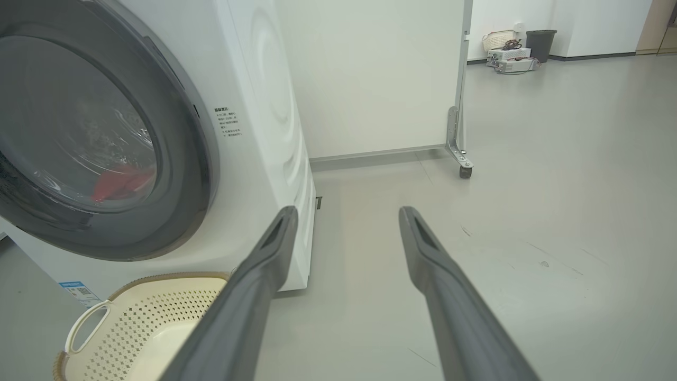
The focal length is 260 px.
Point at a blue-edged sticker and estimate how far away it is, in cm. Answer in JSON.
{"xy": [78, 290], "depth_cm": 53.0}
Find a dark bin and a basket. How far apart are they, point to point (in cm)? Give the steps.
Dark bin: at (539, 37), depth ≈ 206.3 cm
Basket: at (494, 40), depth ≈ 223.4 cm
Gap across the image ≈ 28.4 cm
Depth gap = 223.4 - 206.3 = 17.1 cm
Distance = √(gap across the image² + depth gap²) = √(28.4² + 17.1²) = 33.2 cm
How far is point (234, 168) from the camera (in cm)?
39.0
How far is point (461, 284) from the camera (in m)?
0.07
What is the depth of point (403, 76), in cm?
83.1
